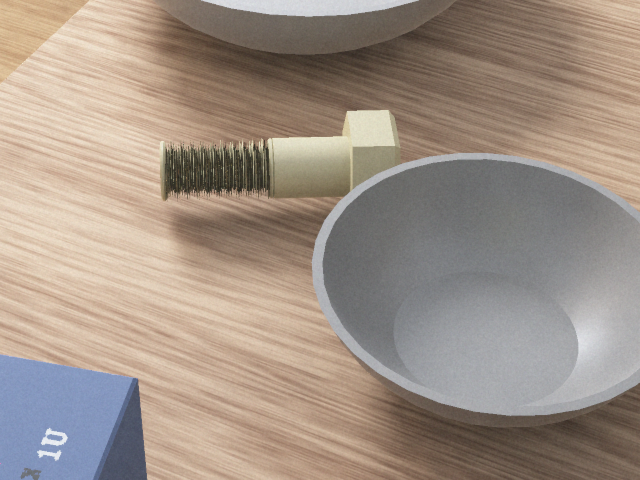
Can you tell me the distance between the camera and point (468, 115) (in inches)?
18.68

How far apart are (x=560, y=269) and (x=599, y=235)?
0.63 inches

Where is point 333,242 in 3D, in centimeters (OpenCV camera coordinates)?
(0.4, 0.1, 38.3)

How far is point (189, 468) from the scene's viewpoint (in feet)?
1.172

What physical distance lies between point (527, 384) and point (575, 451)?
0.024 metres

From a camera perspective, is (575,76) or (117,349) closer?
(117,349)

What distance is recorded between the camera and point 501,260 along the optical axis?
1.349 ft

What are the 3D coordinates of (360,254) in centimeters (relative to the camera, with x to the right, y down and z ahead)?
(1.2, 0.4, 39.5)

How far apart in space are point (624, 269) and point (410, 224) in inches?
2.57

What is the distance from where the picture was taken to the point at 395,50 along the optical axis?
0.502 m

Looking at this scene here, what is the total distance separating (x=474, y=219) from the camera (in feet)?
1.353

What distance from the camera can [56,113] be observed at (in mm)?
467

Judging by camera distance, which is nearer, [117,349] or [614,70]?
[117,349]

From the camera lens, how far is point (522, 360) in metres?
0.384

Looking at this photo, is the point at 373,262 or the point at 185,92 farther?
the point at 185,92

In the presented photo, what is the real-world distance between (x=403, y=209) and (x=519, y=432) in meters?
0.078

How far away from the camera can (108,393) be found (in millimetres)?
280
